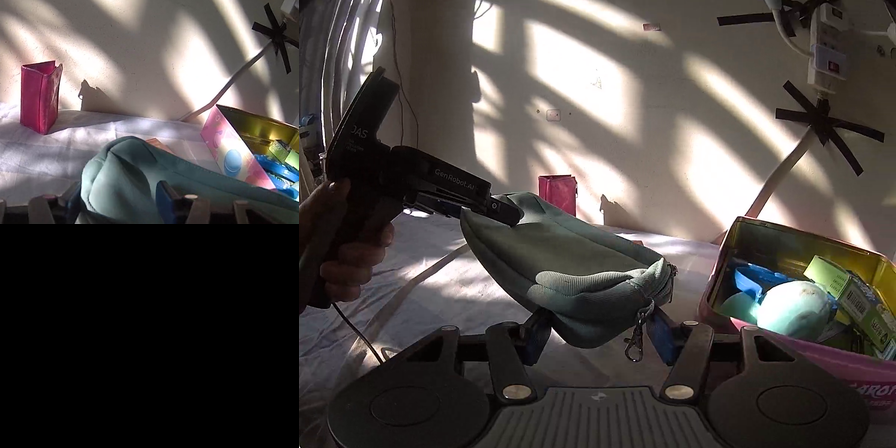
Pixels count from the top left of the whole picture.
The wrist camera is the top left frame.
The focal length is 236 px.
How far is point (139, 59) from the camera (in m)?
0.404
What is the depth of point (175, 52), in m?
0.406
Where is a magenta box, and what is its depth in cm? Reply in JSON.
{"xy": [38, 97], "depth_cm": 31.6}
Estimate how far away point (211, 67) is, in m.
0.438
